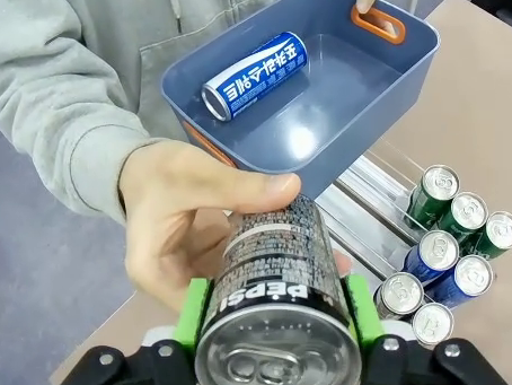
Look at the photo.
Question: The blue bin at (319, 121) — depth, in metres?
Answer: 0.47 m.

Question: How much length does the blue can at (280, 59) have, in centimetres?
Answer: 14 cm.

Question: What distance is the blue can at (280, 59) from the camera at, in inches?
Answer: 18 in.

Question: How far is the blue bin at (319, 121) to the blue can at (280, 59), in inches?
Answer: 3 in.

